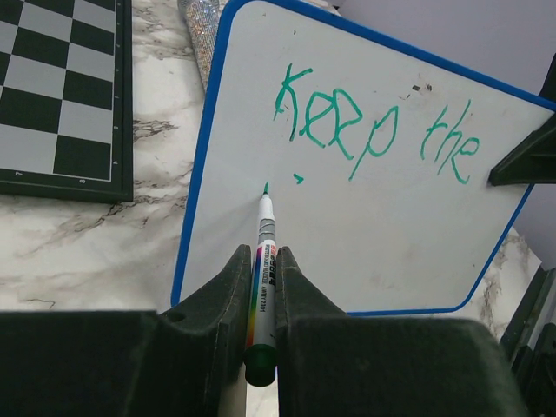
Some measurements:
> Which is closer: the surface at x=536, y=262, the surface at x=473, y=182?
Between the surface at x=536, y=262 and the surface at x=473, y=182, the one closer to the camera is the surface at x=473, y=182.
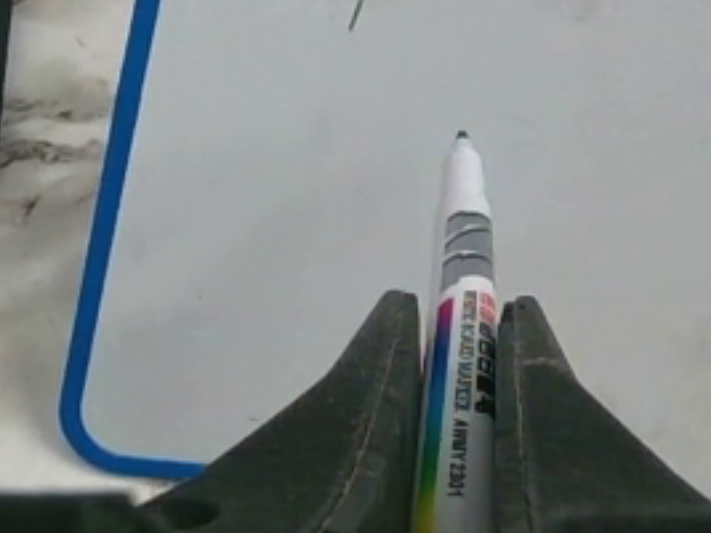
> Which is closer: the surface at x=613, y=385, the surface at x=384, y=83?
Between the surface at x=613, y=385 and the surface at x=384, y=83, the one closer to the camera is the surface at x=384, y=83.
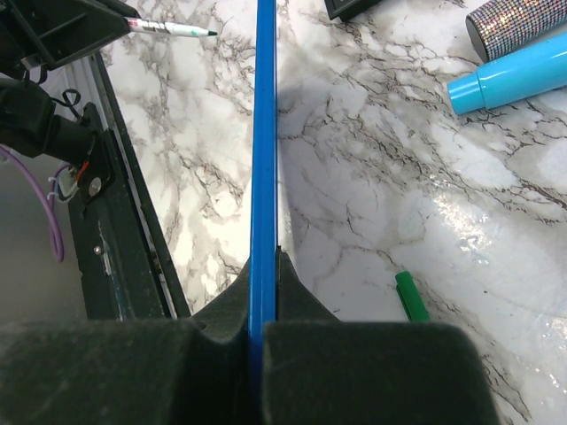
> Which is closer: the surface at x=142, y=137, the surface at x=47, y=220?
Between the surface at x=142, y=137 and the surface at x=47, y=220, the one closer to the camera is the surface at x=142, y=137.
